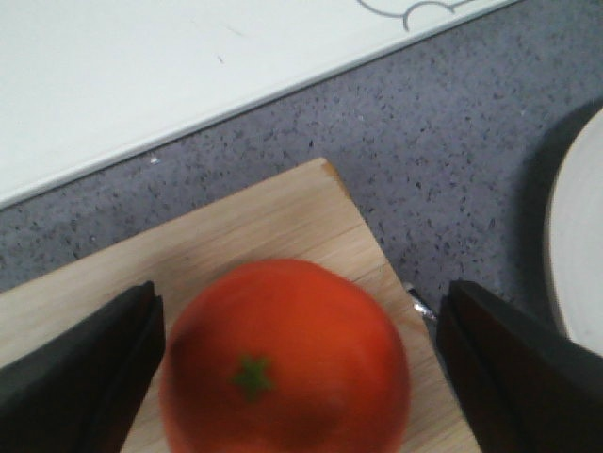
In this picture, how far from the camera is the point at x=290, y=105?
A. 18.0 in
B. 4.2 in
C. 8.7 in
C
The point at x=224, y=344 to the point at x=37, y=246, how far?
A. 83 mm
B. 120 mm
B
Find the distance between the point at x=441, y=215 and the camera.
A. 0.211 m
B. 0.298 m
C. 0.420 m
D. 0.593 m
A
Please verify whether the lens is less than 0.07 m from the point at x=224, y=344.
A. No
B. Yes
A
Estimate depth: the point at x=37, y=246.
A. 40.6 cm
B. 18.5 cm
B
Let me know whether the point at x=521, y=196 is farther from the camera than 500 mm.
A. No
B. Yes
A
